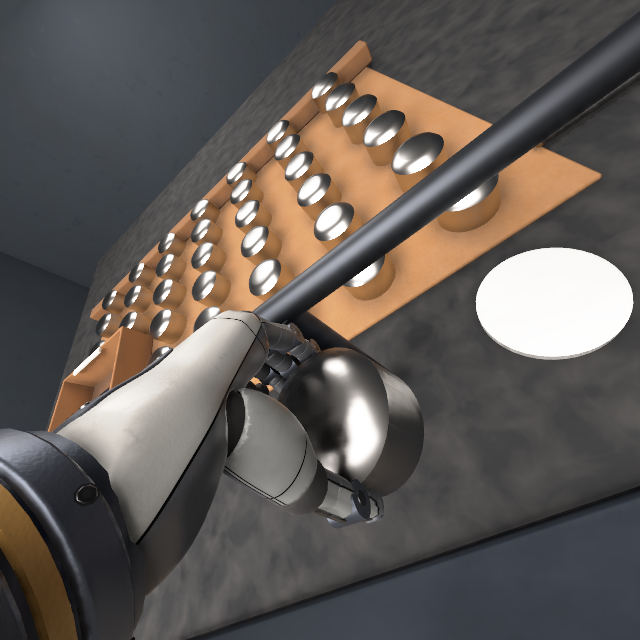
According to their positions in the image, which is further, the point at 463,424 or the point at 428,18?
the point at 428,18

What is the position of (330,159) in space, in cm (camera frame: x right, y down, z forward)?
(2.7, -40.6, 69.9)

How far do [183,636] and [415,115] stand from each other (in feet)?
3.308

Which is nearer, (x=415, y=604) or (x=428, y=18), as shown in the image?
(x=415, y=604)

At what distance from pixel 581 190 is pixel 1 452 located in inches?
20.88

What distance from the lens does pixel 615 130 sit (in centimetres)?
36.4

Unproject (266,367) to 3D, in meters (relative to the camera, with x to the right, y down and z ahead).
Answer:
(-0.039, 0.035, 0.203)

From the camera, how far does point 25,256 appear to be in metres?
1.823

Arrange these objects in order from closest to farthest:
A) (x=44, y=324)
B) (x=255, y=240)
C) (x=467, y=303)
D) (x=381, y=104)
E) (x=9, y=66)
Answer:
(x=467, y=303), (x=255, y=240), (x=381, y=104), (x=9, y=66), (x=44, y=324)

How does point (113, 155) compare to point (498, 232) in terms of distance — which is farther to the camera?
point (113, 155)

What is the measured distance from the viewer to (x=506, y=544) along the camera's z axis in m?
0.256

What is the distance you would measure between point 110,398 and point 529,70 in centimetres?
74.1

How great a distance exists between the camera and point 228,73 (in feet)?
4.786

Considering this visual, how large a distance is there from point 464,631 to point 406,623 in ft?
0.176

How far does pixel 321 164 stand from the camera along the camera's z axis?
2.341 feet

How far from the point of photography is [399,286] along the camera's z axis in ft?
1.440

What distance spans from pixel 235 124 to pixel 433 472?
5.084 ft

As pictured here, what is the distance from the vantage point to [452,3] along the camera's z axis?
2.285ft

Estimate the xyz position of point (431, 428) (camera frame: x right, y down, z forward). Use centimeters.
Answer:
(13.8, 13.5, 34.3)

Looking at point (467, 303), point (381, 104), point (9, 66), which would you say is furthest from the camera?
point (9, 66)

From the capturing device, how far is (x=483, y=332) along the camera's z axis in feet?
1.163

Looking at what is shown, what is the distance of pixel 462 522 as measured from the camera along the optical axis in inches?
11.50

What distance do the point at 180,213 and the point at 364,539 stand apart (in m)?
1.322
